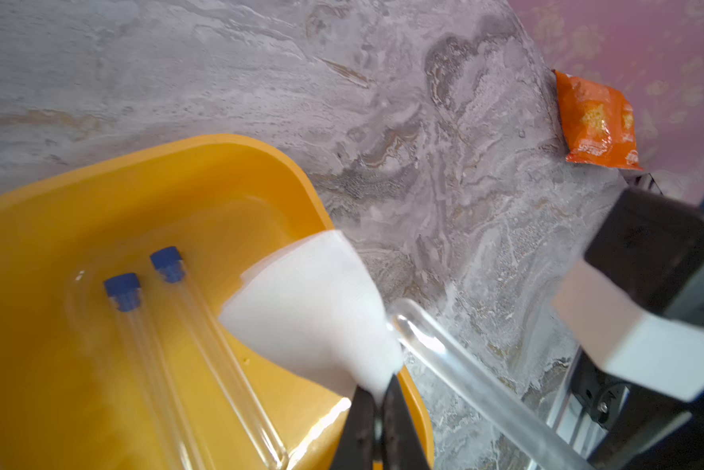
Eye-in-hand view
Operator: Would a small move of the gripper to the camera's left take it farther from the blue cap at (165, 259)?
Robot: No
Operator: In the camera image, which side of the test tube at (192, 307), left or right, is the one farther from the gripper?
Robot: Left
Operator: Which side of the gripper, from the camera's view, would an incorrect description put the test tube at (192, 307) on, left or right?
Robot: Right
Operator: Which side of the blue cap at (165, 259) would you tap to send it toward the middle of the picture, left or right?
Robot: Left
